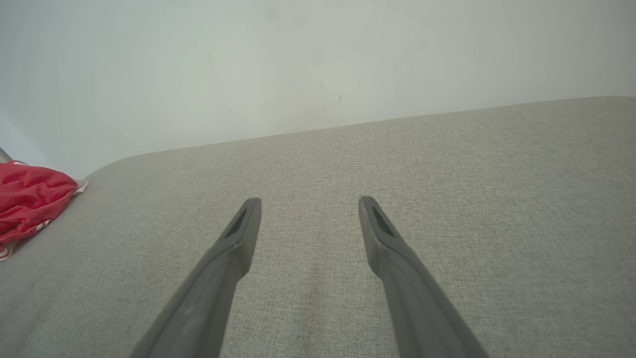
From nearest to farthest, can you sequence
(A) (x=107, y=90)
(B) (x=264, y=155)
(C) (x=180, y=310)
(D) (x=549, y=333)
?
1. (C) (x=180, y=310)
2. (D) (x=549, y=333)
3. (B) (x=264, y=155)
4. (A) (x=107, y=90)

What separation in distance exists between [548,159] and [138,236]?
431mm

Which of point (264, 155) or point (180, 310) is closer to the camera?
point (180, 310)

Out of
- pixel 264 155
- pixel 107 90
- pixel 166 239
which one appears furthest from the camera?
pixel 107 90

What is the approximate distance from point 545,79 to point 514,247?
0.452 m

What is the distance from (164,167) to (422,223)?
1.373 feet

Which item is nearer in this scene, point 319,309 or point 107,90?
point 319,309

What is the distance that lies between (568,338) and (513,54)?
488 mm

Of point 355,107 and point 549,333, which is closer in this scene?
point 549,333

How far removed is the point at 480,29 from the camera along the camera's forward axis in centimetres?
40.5

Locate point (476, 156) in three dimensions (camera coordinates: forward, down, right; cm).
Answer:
(24.8, -4.2, 16.2)

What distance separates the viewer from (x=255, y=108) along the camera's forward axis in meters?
0.580

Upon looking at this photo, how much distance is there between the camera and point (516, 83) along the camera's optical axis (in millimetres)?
438

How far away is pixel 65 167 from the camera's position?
2.797ft

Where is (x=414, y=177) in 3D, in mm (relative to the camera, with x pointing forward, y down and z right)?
(242, -20, 95)

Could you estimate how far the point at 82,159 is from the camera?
0.807 meters

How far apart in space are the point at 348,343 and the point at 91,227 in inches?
14.17

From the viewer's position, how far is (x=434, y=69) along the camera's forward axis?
0.457 m

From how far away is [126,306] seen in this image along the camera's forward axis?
202mm

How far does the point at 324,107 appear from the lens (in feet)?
1.796

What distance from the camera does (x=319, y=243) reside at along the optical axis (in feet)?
0.663

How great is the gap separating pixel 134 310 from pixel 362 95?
1.672ft

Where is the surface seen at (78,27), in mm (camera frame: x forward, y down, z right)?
(537, -406, -576)
